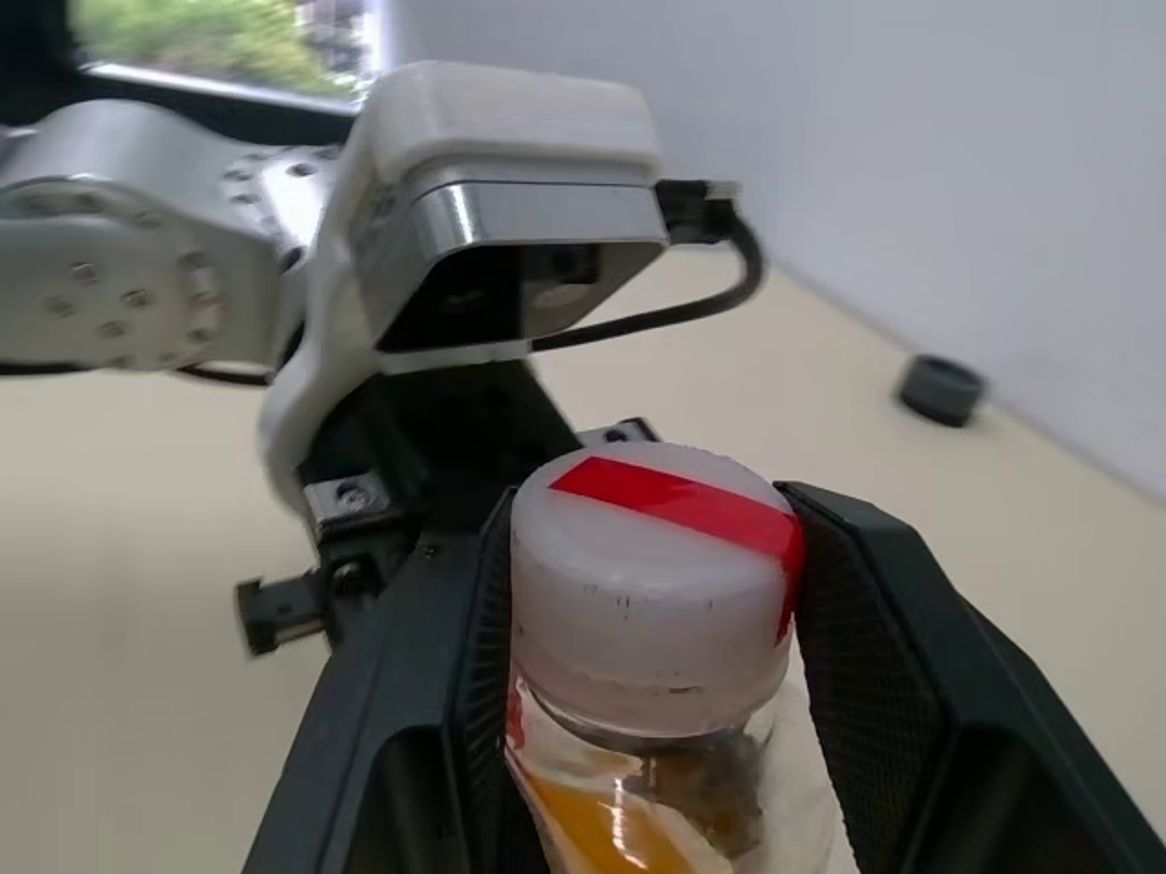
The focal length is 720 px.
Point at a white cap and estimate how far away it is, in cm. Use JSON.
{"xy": [653, 550], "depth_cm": 8.5}
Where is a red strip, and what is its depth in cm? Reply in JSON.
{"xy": [695, 505], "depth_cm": 9.3}
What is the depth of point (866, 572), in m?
0.076
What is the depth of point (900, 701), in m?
0.066
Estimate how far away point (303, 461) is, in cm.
16.1
